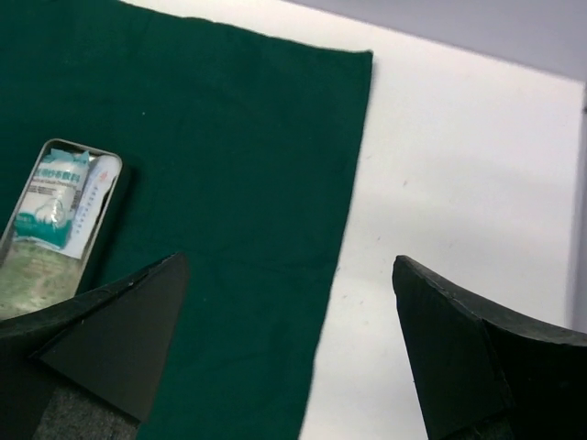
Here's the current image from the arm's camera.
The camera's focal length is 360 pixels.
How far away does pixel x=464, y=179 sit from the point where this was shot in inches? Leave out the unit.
17.4
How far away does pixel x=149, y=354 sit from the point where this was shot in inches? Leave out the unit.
4.5
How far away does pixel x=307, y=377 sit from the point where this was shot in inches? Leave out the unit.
15.0
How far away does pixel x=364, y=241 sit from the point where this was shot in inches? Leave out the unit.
16.4
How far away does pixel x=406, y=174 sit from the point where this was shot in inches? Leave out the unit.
17.2
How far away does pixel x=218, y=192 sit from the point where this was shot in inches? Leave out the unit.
16.4
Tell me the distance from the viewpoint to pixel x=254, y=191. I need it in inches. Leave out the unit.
16.5
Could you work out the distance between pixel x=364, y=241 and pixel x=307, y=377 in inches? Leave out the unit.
6.3
